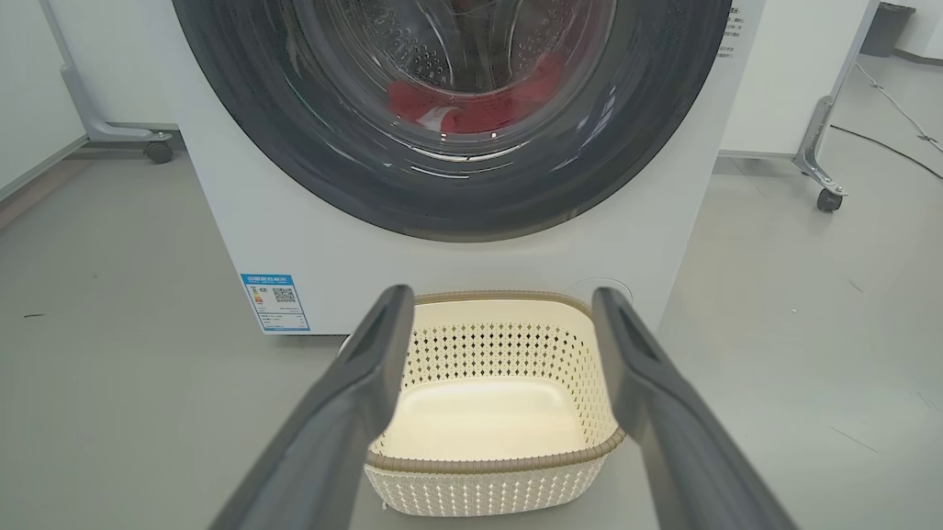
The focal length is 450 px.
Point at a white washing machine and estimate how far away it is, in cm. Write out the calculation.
Position in the image: (451, 67)
Edge pixels: (177, 118), (726, 118)
Span in pixels = 726 - 177 = 549 px
True span ≈ 56.9 cm
Depth = focal length * true span / span in pixels = 450 * 56.9 / 549 = 46.6 cm
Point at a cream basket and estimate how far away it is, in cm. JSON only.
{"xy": [499, 437], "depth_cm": 56.0}
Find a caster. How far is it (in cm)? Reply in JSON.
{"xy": [826, 200], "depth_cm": 107.6}
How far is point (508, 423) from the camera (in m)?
0.576
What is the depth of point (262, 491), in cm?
6.1
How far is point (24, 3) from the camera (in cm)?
82.8
